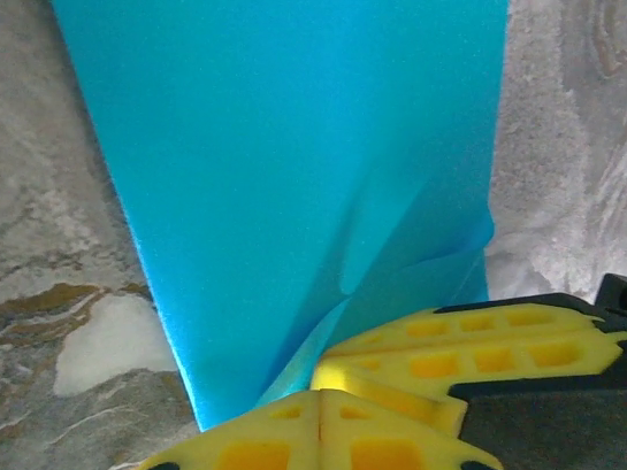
real distance the spot at (211, 18) to the spot at (159, 460)	0.064 metres
depth of the paper seen at (282, 143)	0.081 metres
the spot at (211, 18) z-depth	0.066 metres
more remote of the spot at (579, 341) and the spot at (159, 460)	the spot at (579, 341)
sensor-to-spot at (230, 243) distance	0.081 metres
